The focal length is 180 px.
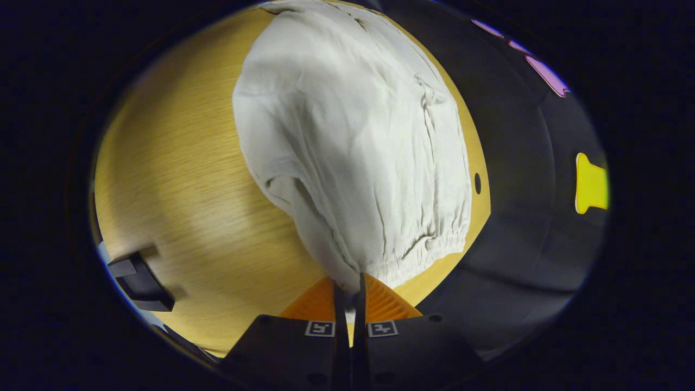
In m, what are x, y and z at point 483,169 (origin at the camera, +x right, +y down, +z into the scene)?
(0.381, -0.096, 0.376)

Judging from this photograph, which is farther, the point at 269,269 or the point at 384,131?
the point at 384,131

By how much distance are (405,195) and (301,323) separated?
0.156 metres

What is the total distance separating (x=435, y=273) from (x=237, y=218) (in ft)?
0.884

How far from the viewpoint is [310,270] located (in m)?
0.125

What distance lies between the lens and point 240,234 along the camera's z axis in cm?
9.9

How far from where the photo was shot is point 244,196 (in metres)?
0.102

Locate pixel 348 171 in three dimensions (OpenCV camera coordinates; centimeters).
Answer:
(0.0, -2.5, 13.2)

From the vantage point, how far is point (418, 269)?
191 mm

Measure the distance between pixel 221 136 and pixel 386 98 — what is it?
163mm

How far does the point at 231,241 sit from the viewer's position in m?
0.096

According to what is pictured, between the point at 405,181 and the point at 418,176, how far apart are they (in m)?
0.026

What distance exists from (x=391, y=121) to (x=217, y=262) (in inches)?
8.22

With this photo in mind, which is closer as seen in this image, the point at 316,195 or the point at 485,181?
the point at 316,195

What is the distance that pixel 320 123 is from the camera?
0.118 metres

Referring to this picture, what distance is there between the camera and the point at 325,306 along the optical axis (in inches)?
3.16

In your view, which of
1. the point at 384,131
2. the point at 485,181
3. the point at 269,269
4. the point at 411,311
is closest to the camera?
the point at 411,311

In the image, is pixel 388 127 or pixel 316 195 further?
pixel 388 127

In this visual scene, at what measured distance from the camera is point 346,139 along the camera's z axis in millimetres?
130

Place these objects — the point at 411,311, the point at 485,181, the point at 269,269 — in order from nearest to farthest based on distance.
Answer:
the point at 411,311, the point at 269,269, the point at 485,181

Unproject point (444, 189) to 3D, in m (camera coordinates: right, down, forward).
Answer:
(0.134, -0.016, 0.216)

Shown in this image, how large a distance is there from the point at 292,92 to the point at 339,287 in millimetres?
166

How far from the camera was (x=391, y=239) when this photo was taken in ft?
0.526
